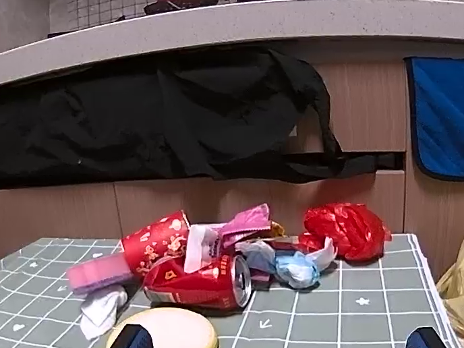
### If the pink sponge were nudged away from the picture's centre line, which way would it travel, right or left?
Left

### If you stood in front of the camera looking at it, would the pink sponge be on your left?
No

